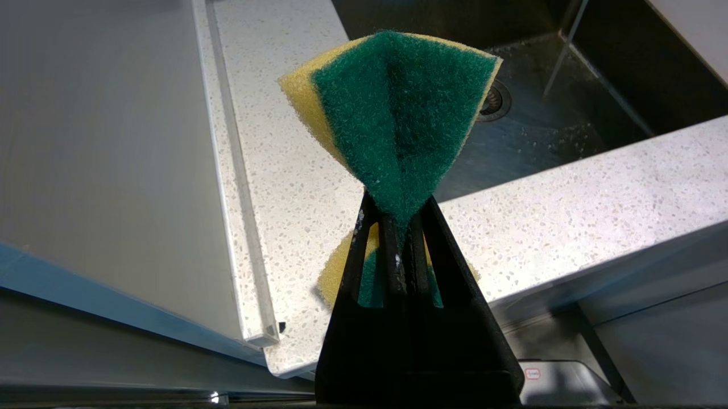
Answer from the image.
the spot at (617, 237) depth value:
328 mm
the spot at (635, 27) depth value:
550 mm
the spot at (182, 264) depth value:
198 mm
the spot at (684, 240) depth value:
341 mm
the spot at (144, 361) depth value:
196 mm
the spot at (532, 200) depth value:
349 mm
